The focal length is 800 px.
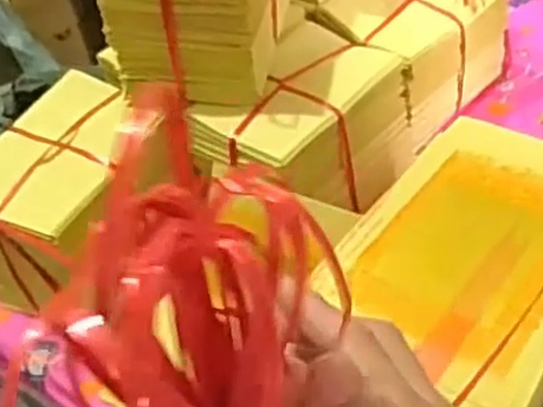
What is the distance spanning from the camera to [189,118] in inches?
26.08

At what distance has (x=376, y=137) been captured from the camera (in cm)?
69.3

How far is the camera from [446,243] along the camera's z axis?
0.53 meters

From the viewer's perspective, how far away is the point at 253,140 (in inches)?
25.41

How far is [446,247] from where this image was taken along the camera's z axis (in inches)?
20.73

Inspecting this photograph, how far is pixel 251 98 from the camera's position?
0.66 m

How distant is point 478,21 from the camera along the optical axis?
2.406ft

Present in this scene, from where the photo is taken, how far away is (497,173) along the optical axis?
56.4 centimetres

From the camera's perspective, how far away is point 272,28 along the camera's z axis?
2.249 ft
